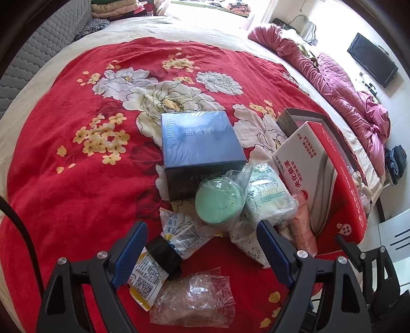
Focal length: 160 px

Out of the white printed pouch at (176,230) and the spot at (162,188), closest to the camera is the white printed pouch at (176,230).
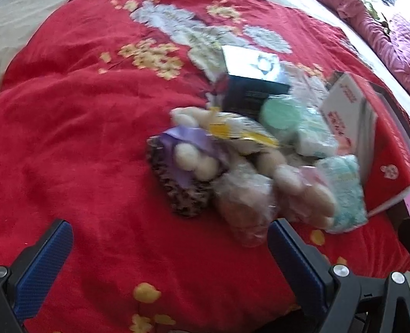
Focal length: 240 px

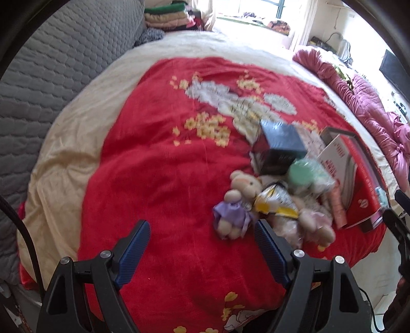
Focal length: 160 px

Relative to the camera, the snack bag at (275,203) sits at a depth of 17.6 cm.
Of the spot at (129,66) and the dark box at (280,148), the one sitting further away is the spot at (129,66).
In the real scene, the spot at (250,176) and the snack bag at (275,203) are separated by 6.5 cm, point to point.
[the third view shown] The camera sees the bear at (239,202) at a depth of 20.6 cm.
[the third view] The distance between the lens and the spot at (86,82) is 41.2 cm.
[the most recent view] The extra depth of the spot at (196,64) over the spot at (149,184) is 23.7 cm.
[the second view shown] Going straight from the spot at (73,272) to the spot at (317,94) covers 41.3 cm.
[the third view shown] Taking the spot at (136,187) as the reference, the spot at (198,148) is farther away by 4.7 cm.
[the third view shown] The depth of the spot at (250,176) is 23.0 cm.
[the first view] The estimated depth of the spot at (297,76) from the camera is 57.5 cm.
